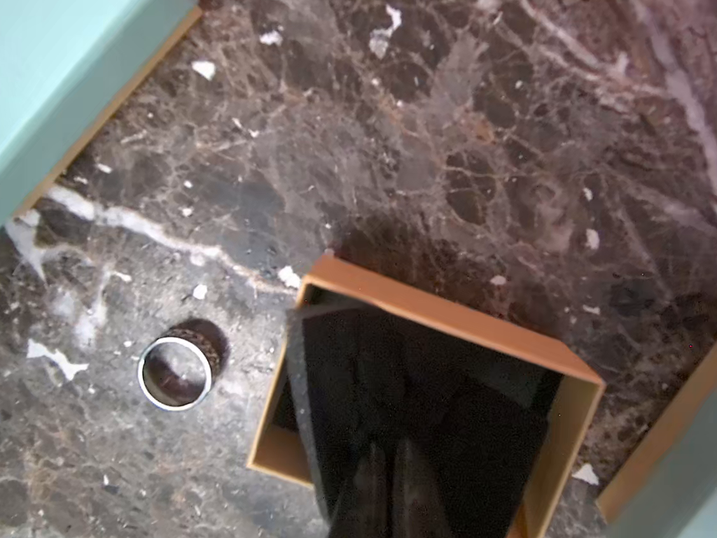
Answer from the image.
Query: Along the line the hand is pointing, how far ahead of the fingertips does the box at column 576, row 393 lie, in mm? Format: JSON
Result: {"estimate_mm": 20}
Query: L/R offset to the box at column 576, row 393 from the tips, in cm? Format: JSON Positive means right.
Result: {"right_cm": 5.0}
